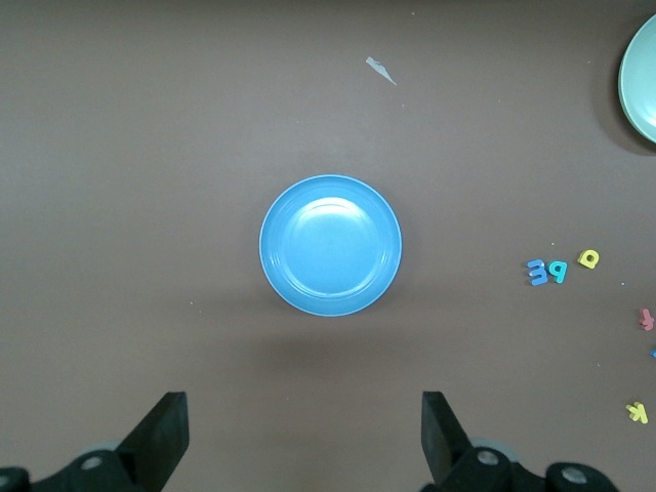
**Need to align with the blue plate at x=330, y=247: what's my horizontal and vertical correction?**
Adjust 0.3 in right and 1.2 in up.

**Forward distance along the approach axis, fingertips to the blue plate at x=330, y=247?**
About 16.1 in along the axis.

